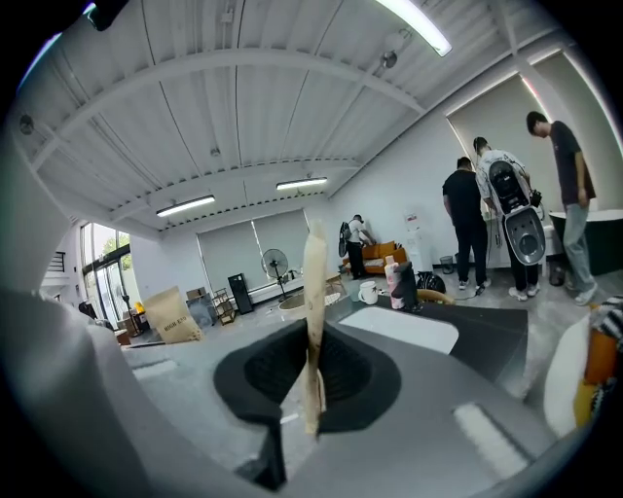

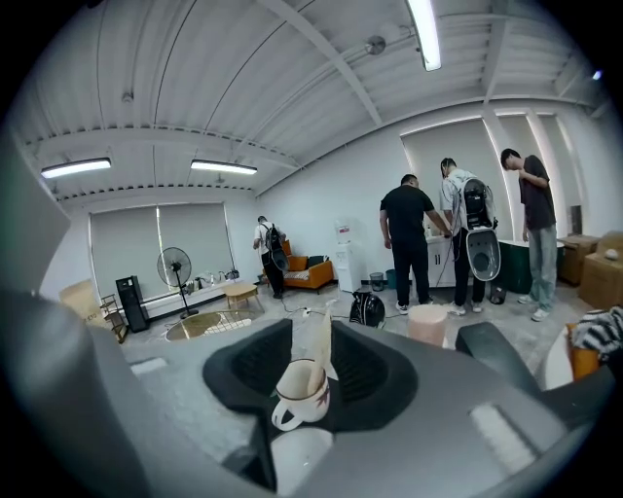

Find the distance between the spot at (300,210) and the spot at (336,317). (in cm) 255 centimetres
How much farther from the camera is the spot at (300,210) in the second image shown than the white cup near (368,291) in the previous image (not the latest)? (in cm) 283 centimetres
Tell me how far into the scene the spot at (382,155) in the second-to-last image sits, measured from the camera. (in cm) 285 centimetres
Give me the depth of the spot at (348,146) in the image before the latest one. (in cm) 272 centimetres
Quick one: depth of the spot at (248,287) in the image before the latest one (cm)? 421 centimetres
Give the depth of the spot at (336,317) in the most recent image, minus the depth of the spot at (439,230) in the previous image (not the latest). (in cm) -44 centimetres
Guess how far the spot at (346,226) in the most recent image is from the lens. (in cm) 258 centimetres
